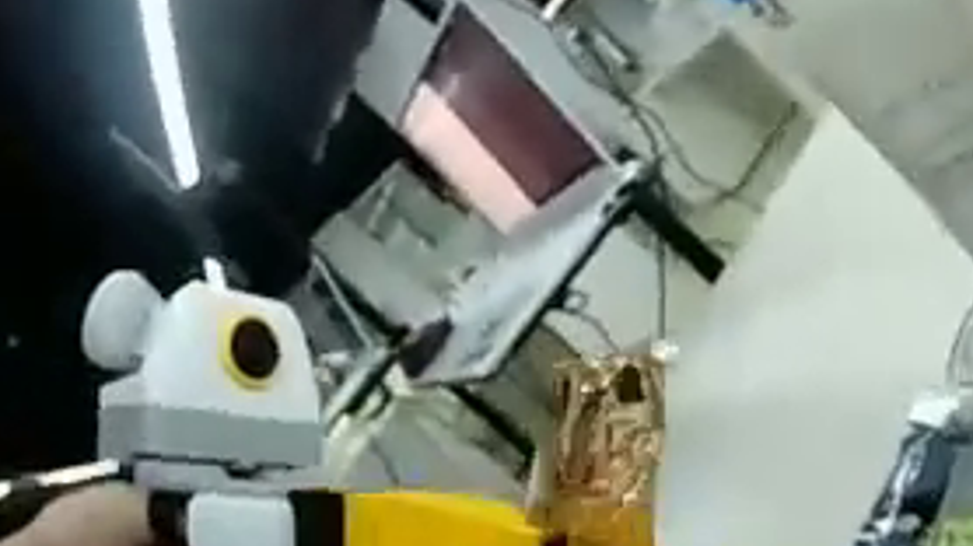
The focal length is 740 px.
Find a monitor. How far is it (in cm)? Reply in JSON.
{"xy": [484, 124], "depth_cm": 82.7}
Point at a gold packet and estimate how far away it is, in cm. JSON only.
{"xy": [603, 463], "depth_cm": 14.7}
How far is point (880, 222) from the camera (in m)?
0.498
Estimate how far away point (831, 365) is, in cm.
41.2
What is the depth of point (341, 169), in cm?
533.4
